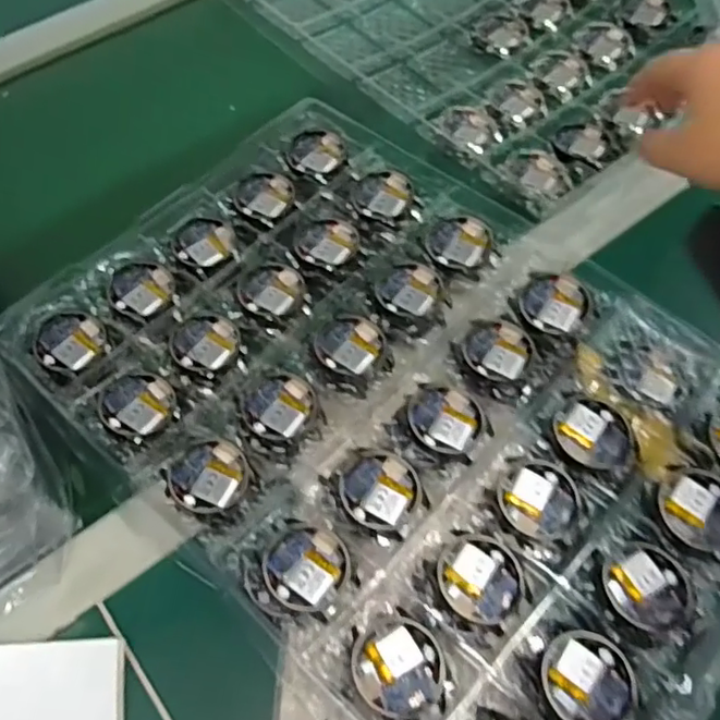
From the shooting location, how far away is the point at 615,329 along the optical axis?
0.419m

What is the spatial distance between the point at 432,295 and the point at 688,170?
6.13 inches

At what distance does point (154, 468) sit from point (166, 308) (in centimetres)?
11.5

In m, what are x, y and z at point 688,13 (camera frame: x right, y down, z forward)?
(0.284, -0.298, 0.593)

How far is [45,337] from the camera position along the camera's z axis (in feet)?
1.312

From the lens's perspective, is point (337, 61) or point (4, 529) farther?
point (337, 61)

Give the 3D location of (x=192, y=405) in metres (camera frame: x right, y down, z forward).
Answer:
(-0.101, 0.028, 0.381)

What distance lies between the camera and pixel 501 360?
15.62 inches

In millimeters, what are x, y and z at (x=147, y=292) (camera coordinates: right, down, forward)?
(-142, -44, 428)

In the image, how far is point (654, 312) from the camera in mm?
424

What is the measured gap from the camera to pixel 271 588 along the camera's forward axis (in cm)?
32.0

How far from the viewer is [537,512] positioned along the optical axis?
0.354 metres

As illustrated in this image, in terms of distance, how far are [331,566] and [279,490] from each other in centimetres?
5.4

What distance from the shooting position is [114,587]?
1.147ft

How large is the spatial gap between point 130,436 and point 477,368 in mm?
210

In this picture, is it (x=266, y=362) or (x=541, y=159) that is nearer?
(x=266, y=362)

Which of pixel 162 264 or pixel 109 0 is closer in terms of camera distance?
pixel 162 264

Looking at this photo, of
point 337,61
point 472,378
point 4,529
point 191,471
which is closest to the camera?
point 4,529

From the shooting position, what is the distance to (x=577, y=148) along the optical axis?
0.516 metres

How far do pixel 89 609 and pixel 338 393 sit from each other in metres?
0.184

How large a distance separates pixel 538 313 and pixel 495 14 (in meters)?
0.335

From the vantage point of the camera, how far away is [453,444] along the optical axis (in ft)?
1.208

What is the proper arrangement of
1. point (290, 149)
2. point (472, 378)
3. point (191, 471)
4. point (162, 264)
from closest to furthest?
1. point (191, 471)
2. point (472, 378)
3. point (162, 264)
4. point (290, 149)
